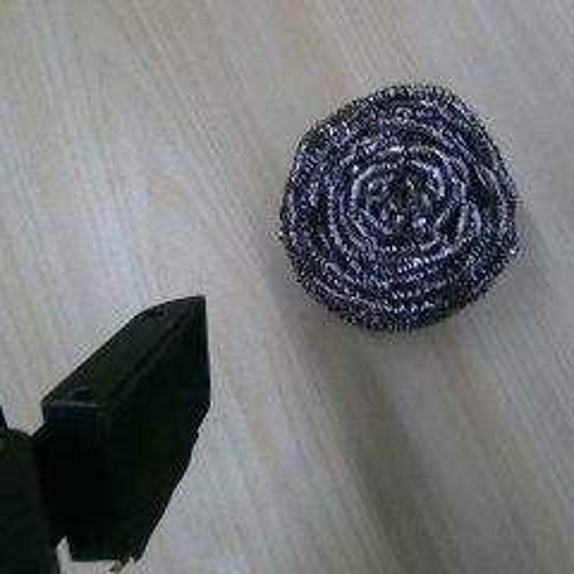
depth of the round steel-wool scourer at x=398, y=206
In millimeters, please.
about 117mm
What does the round steel-wool scourer at x=398, y=206 measure across (millimeters)?
about 54mm
